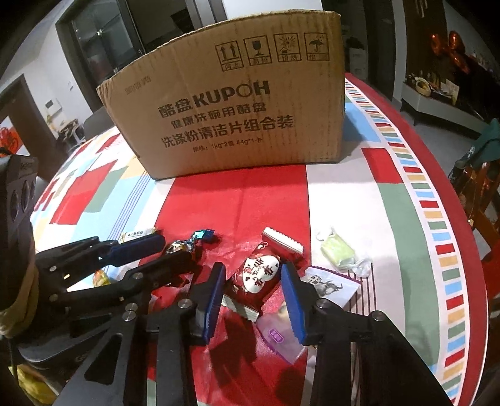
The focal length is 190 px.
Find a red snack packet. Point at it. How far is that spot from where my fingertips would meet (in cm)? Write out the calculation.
Where the fingertips would meet: at (254, 268), depth ≈ 12.9 cm
Red snack packet: at (252, 284), depth ≈ 11.3 cm
Ahead = object depth - fingertip depth = 11.3 - 12.9 = -1.6 cm
Right of the fingertips ≈ -0.1 cm
Down from the fingertips ≈ 0.6 cm
Straight-line distance = sqrt(ahead^2 + right^2 + down^2) = sqrt((-1.6)^2 + (-0.1)^2 + 0.6^2) = 1.7 cm
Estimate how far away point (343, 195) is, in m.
0.161
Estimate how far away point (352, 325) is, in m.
0.062
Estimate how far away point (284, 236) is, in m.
0.134
